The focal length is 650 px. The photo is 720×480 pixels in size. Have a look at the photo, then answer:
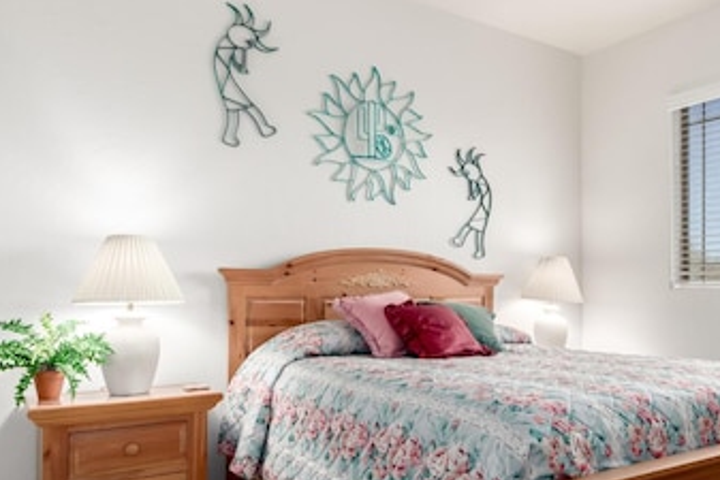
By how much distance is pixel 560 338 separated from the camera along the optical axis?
3.83 meters

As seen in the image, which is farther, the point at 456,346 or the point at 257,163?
the point at 257,163

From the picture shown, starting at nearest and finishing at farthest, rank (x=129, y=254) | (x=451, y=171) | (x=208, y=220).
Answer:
1. (x=129, y=254)
2. (x=208, y=220)
3. (x=451, y=171)

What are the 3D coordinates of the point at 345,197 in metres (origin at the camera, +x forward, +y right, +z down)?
(3.65, -0.06, -0.22)

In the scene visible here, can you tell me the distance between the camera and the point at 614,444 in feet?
5.13

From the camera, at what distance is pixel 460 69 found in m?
4.06

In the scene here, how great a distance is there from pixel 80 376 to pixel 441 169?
2.17 metres

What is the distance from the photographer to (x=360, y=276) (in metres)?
3.56

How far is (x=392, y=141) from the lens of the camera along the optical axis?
12.4 feet

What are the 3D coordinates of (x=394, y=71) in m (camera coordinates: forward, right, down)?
(3.83, 0.22, -0.95)

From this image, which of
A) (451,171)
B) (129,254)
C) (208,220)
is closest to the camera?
(129,254)

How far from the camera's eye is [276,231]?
3481mm

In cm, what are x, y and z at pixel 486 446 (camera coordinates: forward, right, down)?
(153, 31, 51)

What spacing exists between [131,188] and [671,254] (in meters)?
2.97

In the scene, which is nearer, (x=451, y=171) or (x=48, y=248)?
(x=48, y=248)

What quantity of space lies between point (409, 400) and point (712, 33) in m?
3.01

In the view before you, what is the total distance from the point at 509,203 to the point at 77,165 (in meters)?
2.41

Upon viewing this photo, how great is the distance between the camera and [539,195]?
4321 mm

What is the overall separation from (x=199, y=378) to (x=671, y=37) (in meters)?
3.33

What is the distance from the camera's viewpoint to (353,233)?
12.0ft

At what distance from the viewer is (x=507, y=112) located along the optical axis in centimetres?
423

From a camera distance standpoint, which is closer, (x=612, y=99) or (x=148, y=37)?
(x=148, y=37)

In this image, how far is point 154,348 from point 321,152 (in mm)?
1352
